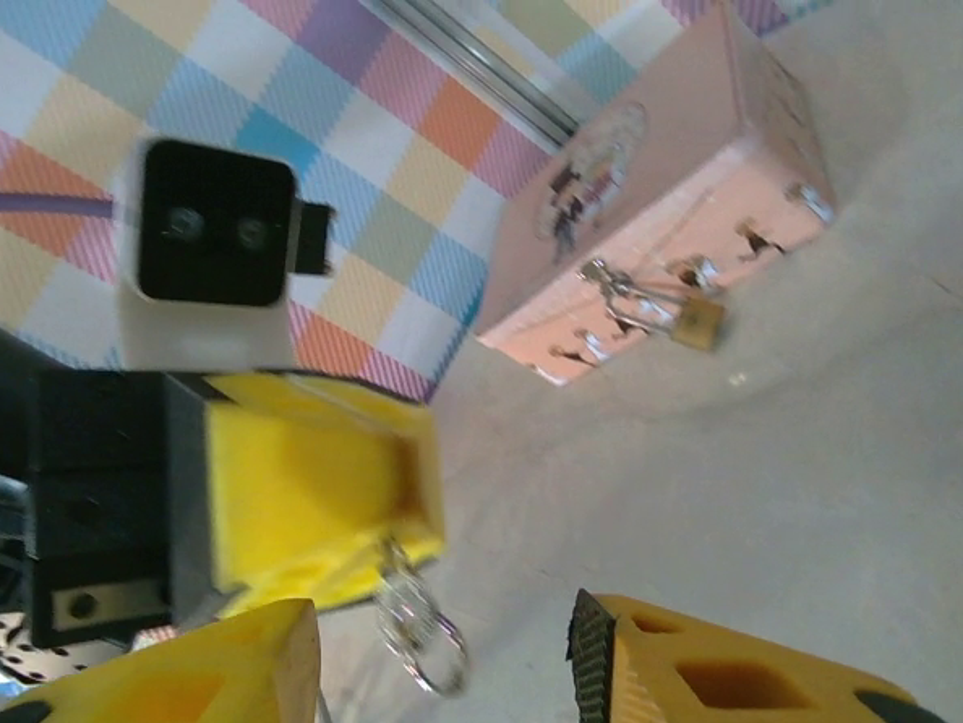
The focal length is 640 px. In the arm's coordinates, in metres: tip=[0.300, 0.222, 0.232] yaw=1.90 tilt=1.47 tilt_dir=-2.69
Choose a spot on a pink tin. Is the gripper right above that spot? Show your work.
Pink tin: pixel (671, 164)
Spot straight below the gripper: below the image
Offset right in the image: about 0.062 m
Offset up in the image: about 0.337 m
Image right, in the arm's axes = (cos(yaw), sin(yaw)) = (cos(1.90), sin(1.90)) = (-0.323, 0.946)
Image up, in the arm's axes = (-sin(yaw), cos(yaw)) = (-0.946, -0.323)
Move = offset right * image right + offset up * image up = 0.062 * (-0.323, 0.946) + 0.337 * (-0.946, -0.323) = (-0.339, -0.050) m
Target = tip + move = (0.300, 0.222) + (-0.339, -0.050) = (-0.039, 0.172) m
Distance to move = sqrt((-0.339)^2 + (-0.050)^2) = 0.343 m
Lined up (within 0.02 m)? 0.343 >= 0.02, so no
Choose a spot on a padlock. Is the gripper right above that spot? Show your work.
Padlock: pixel (697, 321)
Spot straight below the gripper: below the image
Offset right in the image: about 0.008 m
Offset up in the image: about 0.296 m
Image right, in the arm's axes = (cos(yaw), sin(yaw)) = (cos(1.90), sin(1.90)) = (-0.323, 0.946)
Image up, in the arm's axes = (-sin(yaw), cos(yaw)) = (-0.946, -0.323)
Move = offset right * image right + offset up * image up = 0.008 * (-0.323, 0.946) + 0.296 * (-0.946, -0.323) = (-0.283, -0.088) m
Target = tip + move = (0.300, 0.222) + (-0.283, -0.088) = (0.017, 0.134) m
Distance to move = sqrt((-0.283)^2 + (-0.088)^2) = 0.296 m
Lined up (within 0.02 m)? 0.296 >= 0.02, so no
